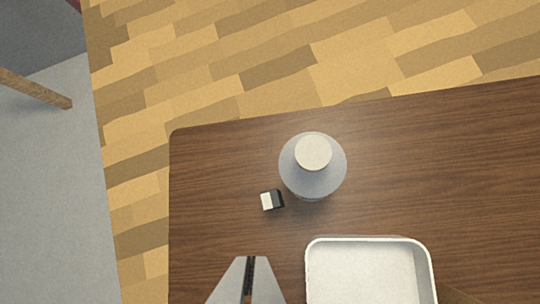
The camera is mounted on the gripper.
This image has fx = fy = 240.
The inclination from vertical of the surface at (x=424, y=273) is 0 deg.
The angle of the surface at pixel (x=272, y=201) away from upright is 90 deg.
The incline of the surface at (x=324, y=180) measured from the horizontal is 58 deg.
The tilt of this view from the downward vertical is 16 deg.
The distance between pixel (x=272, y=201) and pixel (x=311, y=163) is 125mm.
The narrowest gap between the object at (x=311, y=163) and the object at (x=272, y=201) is 13mm.
